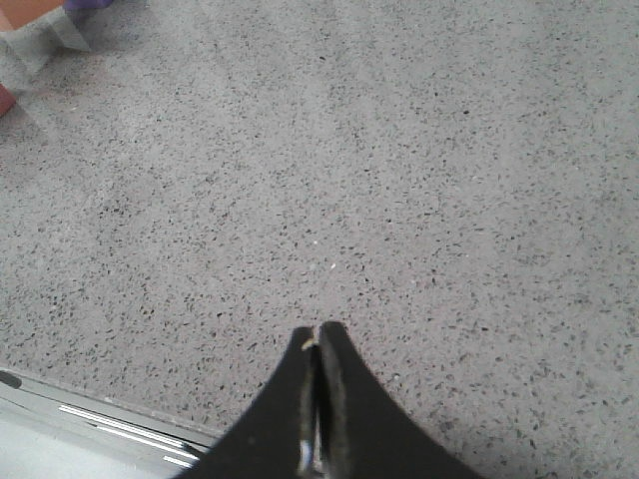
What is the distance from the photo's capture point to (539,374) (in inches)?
8.08

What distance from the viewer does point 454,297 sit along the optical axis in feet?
0.769

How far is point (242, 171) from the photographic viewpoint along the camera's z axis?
323 mm

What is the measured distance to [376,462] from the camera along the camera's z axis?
2.48 inches

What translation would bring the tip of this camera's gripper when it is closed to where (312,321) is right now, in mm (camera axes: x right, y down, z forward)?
(-5, 15, 128)

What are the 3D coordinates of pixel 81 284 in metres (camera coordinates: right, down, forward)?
(-0.140, 0.034, 0.295)

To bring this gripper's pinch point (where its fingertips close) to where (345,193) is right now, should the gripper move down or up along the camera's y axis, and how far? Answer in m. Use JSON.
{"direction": "up", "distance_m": 0.053}

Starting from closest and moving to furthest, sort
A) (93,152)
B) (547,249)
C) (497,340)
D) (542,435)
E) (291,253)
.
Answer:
1. (542,435)
2. (497,340)
3. (547,249)
4. (291,253)
5. (93,152)

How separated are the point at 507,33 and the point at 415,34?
0.064m

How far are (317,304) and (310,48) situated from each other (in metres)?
0.229

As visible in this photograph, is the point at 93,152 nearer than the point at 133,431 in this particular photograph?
No

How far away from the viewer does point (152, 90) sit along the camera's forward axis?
0.405 m

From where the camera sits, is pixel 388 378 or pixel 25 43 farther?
pixel 25 43

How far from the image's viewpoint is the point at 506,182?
0.879ft

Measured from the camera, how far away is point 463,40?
351mm

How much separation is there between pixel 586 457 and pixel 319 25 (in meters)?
0.350

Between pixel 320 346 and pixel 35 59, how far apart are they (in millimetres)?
511

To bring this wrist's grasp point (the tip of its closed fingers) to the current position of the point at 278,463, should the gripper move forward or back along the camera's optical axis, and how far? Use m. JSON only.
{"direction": "back", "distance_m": 0.053}

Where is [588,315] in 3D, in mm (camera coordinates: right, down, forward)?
(118, 38, 215)

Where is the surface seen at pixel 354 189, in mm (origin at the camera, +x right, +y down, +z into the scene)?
(23, -23, 291)

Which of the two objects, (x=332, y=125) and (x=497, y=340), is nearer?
(x=497, y=340)

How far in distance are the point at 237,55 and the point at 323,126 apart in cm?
12.9

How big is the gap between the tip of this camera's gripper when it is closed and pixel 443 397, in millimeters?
113

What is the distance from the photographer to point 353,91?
0.345 m

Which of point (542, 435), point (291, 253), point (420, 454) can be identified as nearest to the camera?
point (420, 454)

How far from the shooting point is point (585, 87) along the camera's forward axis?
11.67 inches

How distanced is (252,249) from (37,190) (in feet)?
0.618
